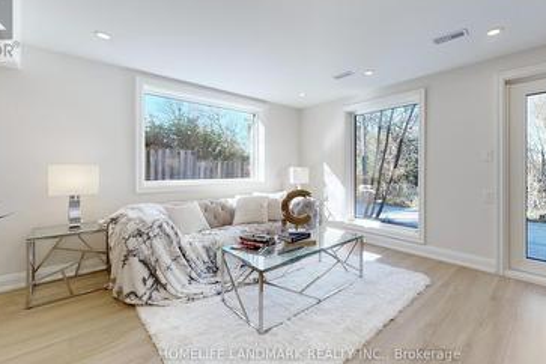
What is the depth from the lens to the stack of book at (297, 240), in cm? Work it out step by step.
Edge pixels: (278, 247), (315, 238)
Actual size across the line of sight: about 33.6 cm
Size in pixels = sqrt((315 - 278)^2 + (247 - 238)^2) = 38 px
Focal length: about 290 px
Distance = focal length * actual size / size in pixels = 290 * 33.6 / 38 = 256.4 cm
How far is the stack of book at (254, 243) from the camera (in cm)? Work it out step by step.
Edge pixels: (239, 242), (275, 242)
Actual size across the line of sight: about 30.5 cm
Size in pixels = 275 - 239 = 36 px
Distance = focal length * actual size / size in pixels = 290 * 30.5 / 36 = 245.7 cm
